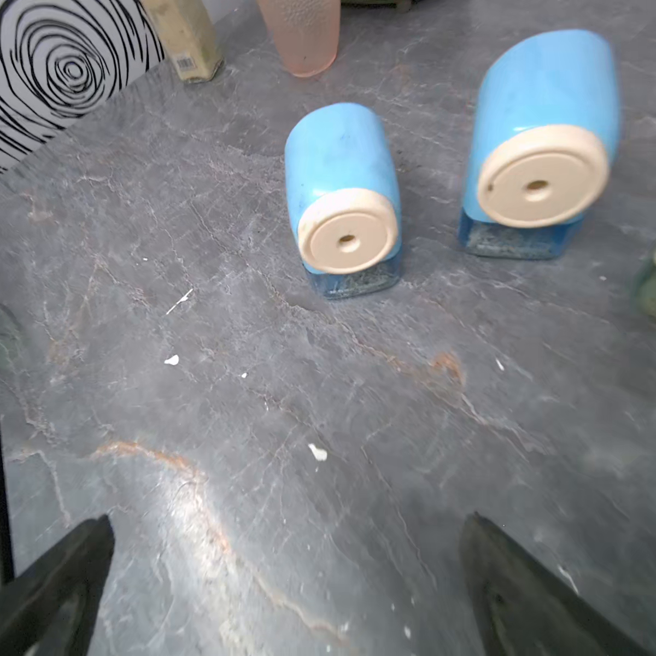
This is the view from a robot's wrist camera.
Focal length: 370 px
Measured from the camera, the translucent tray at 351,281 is 21.2 cm away.
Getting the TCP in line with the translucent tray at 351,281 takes 3.6 cm right and 1.5 cm up.
